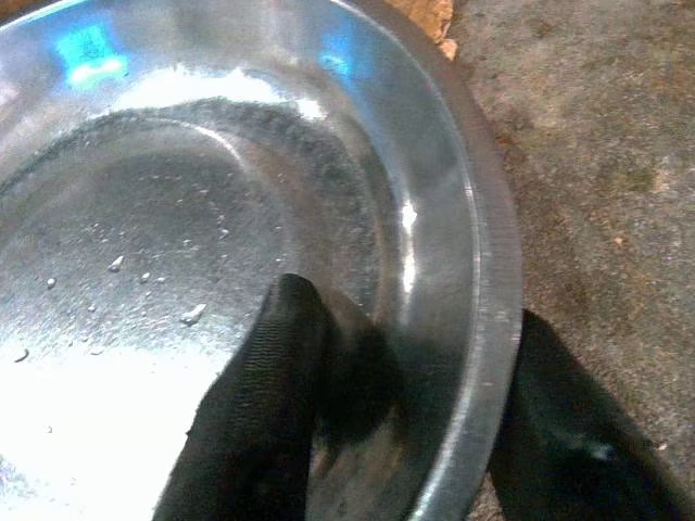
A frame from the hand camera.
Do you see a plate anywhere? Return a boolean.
true

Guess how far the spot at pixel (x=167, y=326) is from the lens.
114 mm

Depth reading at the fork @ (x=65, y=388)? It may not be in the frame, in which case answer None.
None

